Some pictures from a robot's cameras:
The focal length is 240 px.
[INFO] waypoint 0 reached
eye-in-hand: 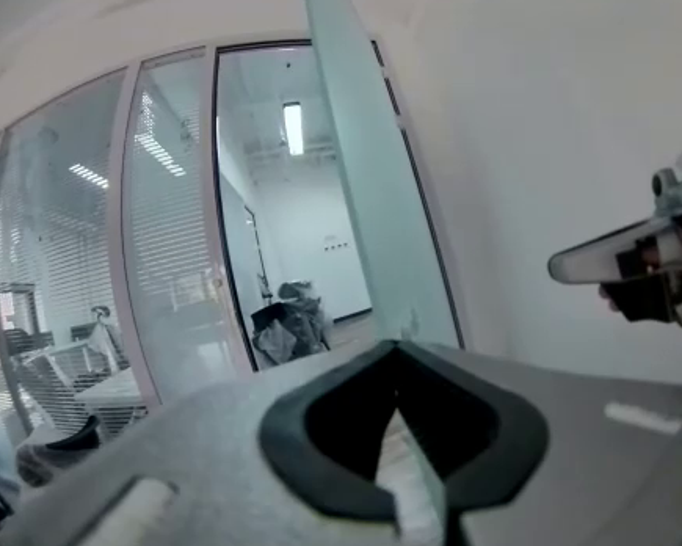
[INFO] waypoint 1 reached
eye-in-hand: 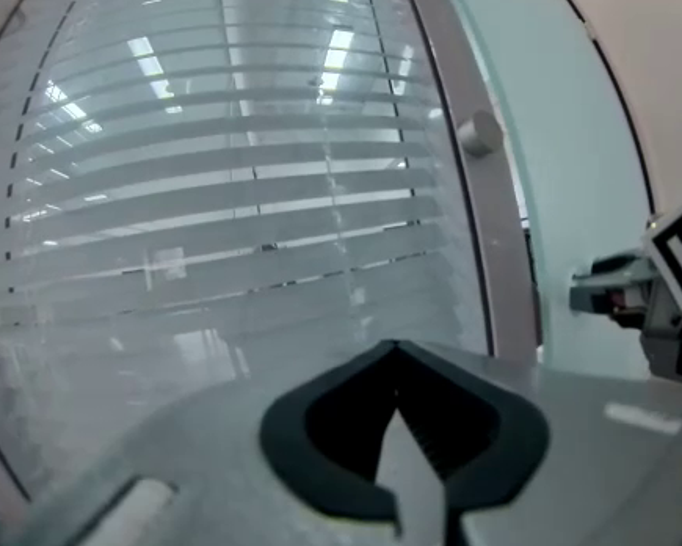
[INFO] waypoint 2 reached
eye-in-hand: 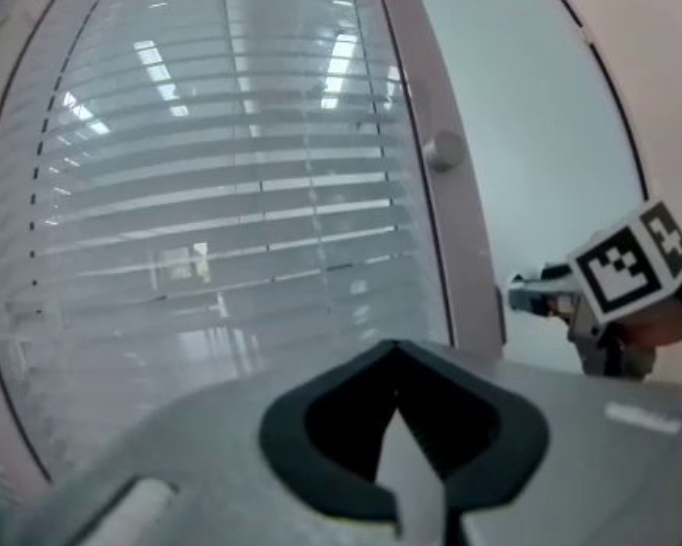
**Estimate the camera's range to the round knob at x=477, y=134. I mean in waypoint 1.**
About 12.6 centimeters.

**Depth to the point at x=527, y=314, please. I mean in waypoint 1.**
15.1 centimeters, roughly.

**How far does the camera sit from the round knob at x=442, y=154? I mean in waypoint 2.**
I'd estimate 15.5 centimeters.

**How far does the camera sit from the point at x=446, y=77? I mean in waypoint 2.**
It's about 15.7 centimeters away.

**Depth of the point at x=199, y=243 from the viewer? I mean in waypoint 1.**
Close to 11.9 centimeters.

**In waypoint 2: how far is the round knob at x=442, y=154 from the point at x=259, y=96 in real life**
It comes to 14.9 centimeters.

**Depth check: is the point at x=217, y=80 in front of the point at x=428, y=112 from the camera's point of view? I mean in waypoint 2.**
Yes

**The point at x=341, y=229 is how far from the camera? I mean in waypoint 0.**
The camera is 447.8 centimeters from the point at x=341, y=229.

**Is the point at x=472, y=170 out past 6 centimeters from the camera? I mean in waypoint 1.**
Yes

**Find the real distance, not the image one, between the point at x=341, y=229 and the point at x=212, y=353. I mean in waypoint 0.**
My estimate is 384.2 centimeters.

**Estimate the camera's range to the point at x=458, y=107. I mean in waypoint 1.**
Approximately 13.2 centimeters.

